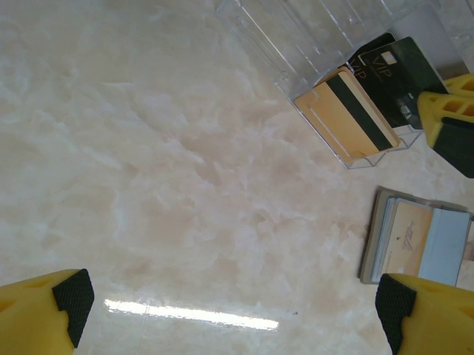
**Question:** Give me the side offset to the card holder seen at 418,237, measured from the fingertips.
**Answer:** Right by 21.3 centimetres.

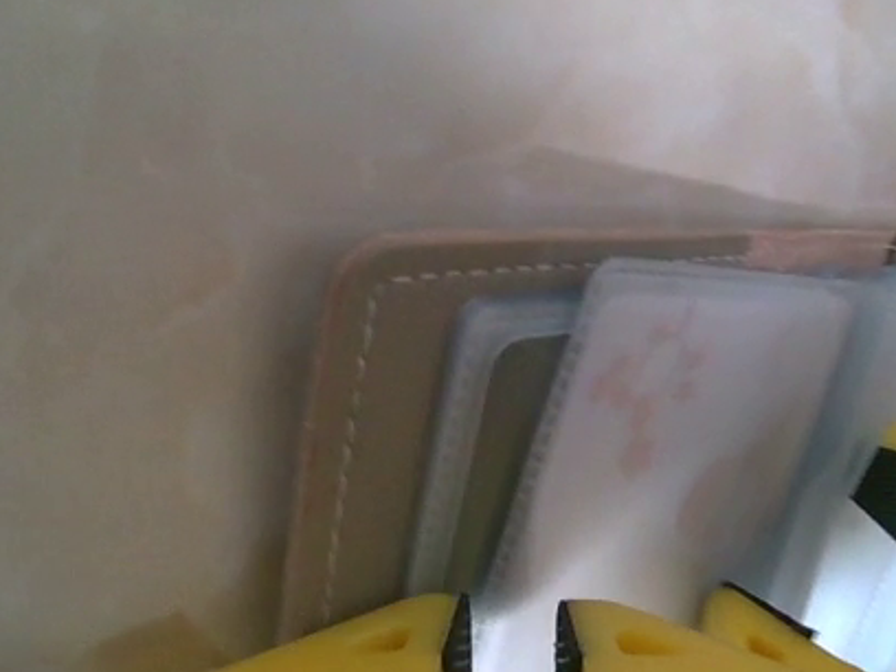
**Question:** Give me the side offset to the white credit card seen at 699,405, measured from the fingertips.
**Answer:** Right by 2.4 centimetres.

